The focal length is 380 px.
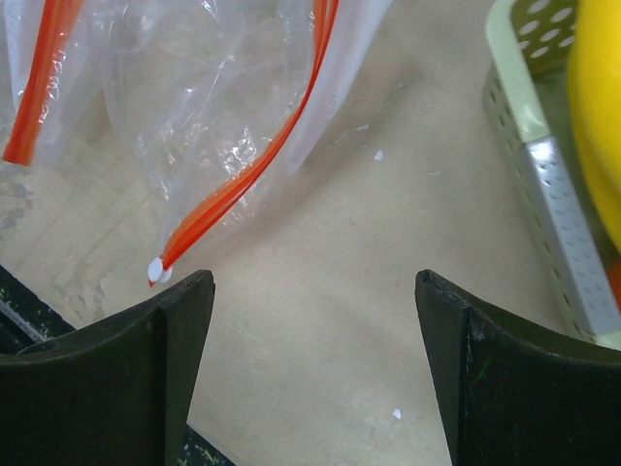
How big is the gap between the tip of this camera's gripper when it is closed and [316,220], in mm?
109

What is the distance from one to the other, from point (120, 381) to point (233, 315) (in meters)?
0.188

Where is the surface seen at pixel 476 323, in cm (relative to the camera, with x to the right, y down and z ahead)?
(3.9, 2.1, 9.3)

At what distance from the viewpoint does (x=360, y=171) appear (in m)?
0.250

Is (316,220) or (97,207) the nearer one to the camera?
(316,220)

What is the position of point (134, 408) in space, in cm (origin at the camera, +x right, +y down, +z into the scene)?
(-4.1, 3.9, 8.6)

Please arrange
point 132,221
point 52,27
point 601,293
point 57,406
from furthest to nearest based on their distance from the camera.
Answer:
point 132,221 → point 52,27 → point 601,293 → point 57,406

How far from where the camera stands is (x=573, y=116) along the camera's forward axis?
150 mm

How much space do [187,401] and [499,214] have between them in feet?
0.649

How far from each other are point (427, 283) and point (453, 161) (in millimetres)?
129

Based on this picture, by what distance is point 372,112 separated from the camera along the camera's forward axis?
9.85 inches

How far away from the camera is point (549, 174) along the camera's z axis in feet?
0.486

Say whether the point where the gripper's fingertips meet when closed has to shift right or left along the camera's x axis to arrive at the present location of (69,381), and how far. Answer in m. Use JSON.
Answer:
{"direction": "left", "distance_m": 0.041}

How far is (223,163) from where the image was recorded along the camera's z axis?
0.272 meters

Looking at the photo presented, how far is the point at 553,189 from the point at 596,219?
0.092 m

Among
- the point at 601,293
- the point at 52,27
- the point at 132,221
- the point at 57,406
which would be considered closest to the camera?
the point at 57,406

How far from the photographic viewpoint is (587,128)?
0.134 m

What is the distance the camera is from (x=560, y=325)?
0.717ft

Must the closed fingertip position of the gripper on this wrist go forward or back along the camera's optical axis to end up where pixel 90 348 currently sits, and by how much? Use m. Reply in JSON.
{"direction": "back", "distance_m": 0.075}

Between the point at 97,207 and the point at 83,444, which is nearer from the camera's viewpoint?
the point at 83,444

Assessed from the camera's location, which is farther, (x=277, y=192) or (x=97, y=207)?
(x=97, y=207)

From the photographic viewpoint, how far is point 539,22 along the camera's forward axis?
176mm

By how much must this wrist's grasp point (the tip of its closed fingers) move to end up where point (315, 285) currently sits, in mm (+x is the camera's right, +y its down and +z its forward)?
(0, 16, 104)

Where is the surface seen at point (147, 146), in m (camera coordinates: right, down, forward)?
(-0.130, -0.070, 0.289)

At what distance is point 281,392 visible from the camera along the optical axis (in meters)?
0.255

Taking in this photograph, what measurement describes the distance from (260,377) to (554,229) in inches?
7.81

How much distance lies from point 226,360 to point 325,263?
0.098 m
